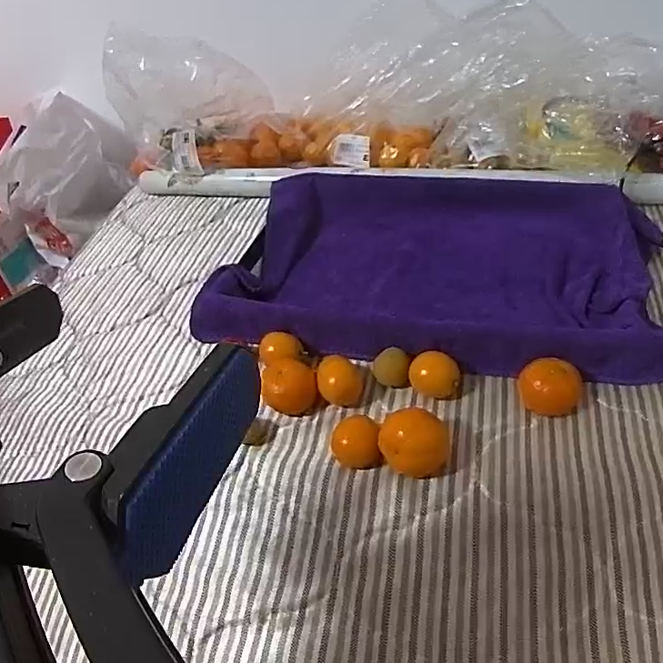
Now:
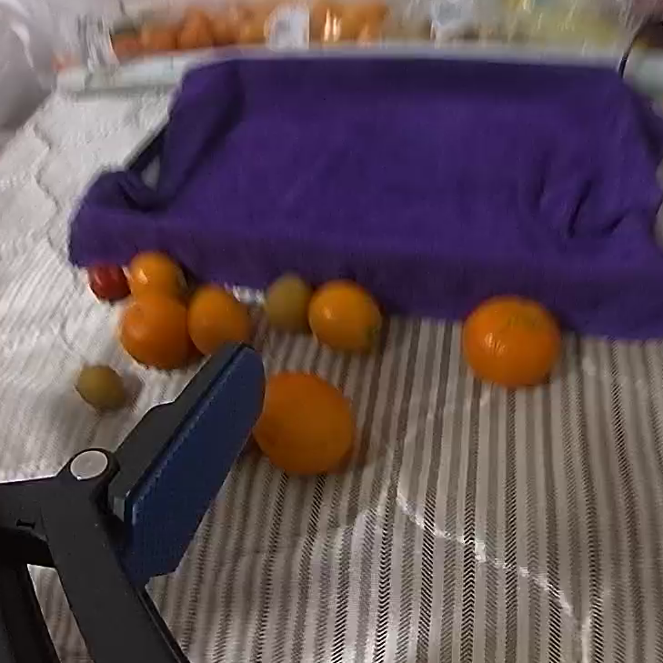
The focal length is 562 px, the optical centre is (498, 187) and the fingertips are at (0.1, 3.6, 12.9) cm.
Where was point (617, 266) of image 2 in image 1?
[620, 333]
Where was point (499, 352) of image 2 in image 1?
[544, 391]
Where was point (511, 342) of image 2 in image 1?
[551, 385]
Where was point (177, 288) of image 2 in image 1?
[301, 356]
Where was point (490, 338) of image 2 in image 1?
[537, 383]
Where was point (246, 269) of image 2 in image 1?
[355, 342]
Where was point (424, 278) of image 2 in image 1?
[487, 348]
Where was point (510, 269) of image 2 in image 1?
[546, 339]
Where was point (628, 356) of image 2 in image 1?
[629, 395]
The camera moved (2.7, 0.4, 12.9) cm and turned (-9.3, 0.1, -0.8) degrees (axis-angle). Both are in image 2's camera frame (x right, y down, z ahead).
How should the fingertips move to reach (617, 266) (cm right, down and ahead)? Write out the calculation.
In image 1: (620, 333)
Lens distortion: too large to triangulate
Depth: about 25.2 cm
Right of the camera: about 5.5 cm
Down from the camera: about 3.7 cm
From the fingertips = (right, down, depth) - fingertips = (5.5, 3.7, 25.2) - (0.1, 3.6, 12.9) = (5.4, 0.1, 12.3) cm
Between the fingers? no
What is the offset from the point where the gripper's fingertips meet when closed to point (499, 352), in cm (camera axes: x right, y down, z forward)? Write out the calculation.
In image 1: (544, 391)
Lens distortion: too large to triangulate
Depth: about 23.2 cm
Right of the camera: about 0.1 cm
Down from the camera: about 7.0 cm
From the fingertips = (right, down, depth) - fingertips = (0.1, 7.0, 23.2) - (0.1, 3.6, 12.9) = (0.0, 3.4, 10.3) cm
Between the fingers? no
